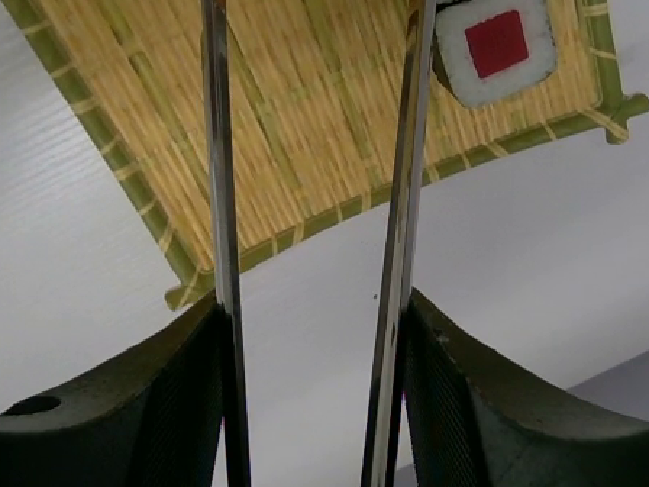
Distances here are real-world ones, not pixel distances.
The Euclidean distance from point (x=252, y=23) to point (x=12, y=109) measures 9.8 centimeters.
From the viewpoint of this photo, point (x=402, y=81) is 23.6 centimeters away.
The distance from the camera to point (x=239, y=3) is 20.6 centimeters.
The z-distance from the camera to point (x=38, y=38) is 19.4 centimeters.
